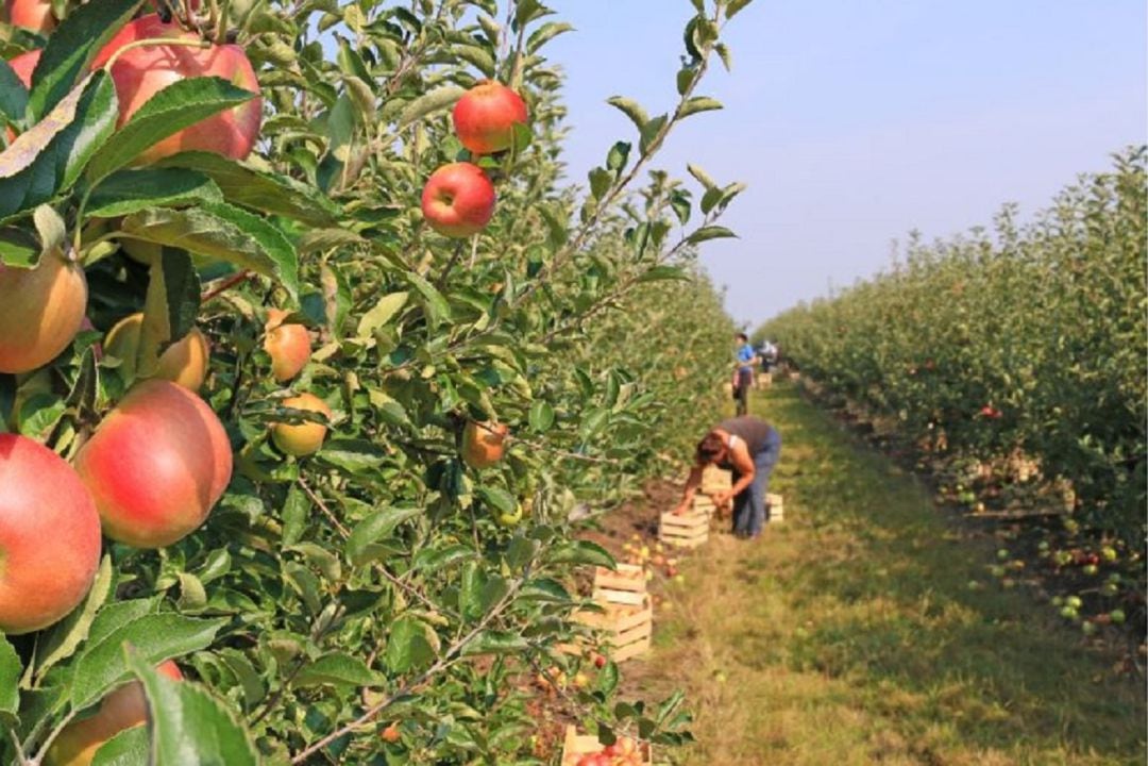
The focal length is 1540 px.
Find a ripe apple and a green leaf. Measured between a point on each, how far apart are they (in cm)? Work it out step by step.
Ripe apple: pixel (173, 69), depth ≈ 72.9 cm
Green leaf: pixel (258, 188), depth ≈ 73.1 cm
Gap in the image plane ≈ 6.9 cm
Depth gap = 73.1 - 72.9 = 0.2 cm
Distance = sqrt(gap in the image plane^2 + depth gap^2) = sqrt(6.9^2 + 0.2^2) = 6.9 cm
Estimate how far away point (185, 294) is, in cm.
73.9
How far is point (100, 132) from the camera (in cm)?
69.6
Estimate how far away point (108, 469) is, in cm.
71.9
